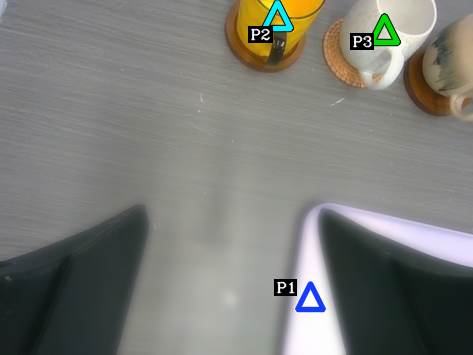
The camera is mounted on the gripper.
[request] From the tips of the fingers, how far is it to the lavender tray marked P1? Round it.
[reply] 10 inches
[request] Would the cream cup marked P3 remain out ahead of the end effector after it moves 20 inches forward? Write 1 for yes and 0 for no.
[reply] 0
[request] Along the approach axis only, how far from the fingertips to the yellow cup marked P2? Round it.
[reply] 9 inches
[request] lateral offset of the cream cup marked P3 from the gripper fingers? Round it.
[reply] 6 inches right
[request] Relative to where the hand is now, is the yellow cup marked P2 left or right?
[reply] Right
